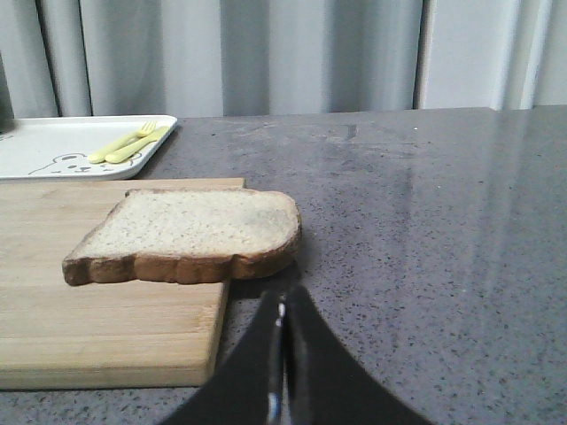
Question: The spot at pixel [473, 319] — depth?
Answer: Approximately 24.9 centimetres

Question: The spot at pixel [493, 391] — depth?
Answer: Approximately 20.3 centimetres

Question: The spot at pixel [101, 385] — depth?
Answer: Approximately 20.8 centimetres

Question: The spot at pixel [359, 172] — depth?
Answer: Approximately 47.5 centimetres

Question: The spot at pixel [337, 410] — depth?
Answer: Approximately 6.4 centimetres

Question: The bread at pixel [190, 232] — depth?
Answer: Approximately 28.4 centimetres

